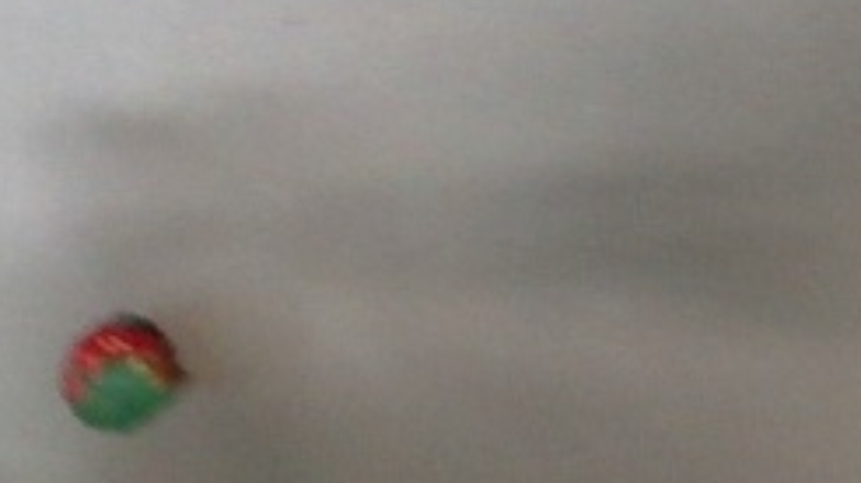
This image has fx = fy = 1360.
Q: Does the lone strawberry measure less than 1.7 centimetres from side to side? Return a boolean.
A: false
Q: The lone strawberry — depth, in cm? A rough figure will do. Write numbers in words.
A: forty-one centimetres
